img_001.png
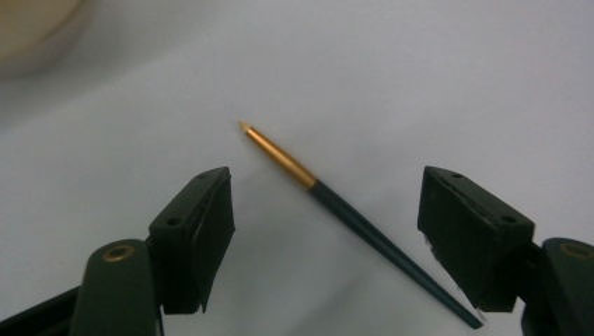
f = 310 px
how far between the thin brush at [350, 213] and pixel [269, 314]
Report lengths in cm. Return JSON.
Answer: {"result_cm": 5.5}
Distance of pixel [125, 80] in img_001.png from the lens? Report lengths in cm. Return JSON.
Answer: {"result_cm": 12.1}
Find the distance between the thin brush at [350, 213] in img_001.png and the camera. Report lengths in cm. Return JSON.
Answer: {"result_cm": 13.4}
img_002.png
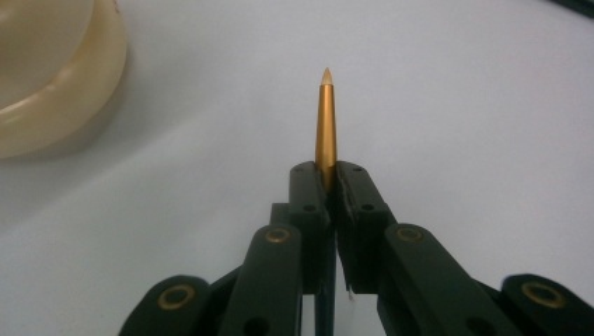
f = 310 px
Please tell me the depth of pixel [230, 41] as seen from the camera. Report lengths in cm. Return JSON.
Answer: {"result_cm": 16.2}
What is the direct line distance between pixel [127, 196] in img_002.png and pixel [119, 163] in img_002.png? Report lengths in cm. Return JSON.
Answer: {"result_cm": 1.6}
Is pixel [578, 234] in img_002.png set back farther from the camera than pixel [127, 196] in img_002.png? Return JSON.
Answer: {"result": true}
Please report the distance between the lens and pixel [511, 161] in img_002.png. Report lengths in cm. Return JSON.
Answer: {"result_cm": 18.1}
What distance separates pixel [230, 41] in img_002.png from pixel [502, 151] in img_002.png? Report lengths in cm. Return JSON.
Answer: {"result_cm": 17.0}
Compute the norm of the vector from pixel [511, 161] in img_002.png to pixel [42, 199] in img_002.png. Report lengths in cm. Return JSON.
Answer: {"result_cm": 24.4}
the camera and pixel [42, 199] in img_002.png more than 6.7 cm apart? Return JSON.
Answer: {"result": true}
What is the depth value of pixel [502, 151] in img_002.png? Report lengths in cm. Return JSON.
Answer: {"result_cm": 18.1}
